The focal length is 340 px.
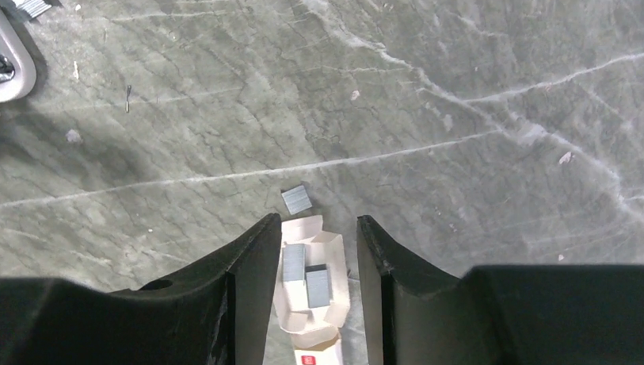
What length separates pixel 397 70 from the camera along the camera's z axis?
0.557 ft

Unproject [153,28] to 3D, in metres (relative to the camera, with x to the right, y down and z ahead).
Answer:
(-0.072, -0.065, 0.146)

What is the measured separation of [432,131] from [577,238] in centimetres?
14.3

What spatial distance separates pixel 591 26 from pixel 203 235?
0.236 metres

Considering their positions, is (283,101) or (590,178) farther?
(590,178)

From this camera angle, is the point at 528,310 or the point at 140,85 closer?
the point at 528,310

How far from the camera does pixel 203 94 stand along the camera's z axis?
15.9cm

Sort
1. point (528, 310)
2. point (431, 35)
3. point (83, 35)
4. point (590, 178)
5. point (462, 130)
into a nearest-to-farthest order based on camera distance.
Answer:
point (528, 310)
point (83, 35)
point (431, 35)
point (462, 130)
point (590, 178)

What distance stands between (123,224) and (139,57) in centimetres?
8.2

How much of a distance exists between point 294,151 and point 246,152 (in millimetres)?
24

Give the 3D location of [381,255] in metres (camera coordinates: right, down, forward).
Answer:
(0.017, 0.020, 0.095)

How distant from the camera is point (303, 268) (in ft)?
0.649

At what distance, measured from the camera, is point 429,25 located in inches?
6.46

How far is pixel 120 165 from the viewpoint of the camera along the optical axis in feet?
0.541

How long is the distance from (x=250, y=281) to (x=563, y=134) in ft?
0.662

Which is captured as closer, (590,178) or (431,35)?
(431,35)

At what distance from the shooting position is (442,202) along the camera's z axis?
0.203 metres

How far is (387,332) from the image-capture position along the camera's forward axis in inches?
2.78

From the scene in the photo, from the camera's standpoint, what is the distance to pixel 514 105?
0.614 feet

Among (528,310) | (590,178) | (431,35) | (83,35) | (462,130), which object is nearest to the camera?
(528,310)

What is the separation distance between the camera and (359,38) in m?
0.161

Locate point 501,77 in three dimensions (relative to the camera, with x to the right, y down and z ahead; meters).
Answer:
(0.096, -0.056, 0.180)

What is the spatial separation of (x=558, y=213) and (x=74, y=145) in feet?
0.915
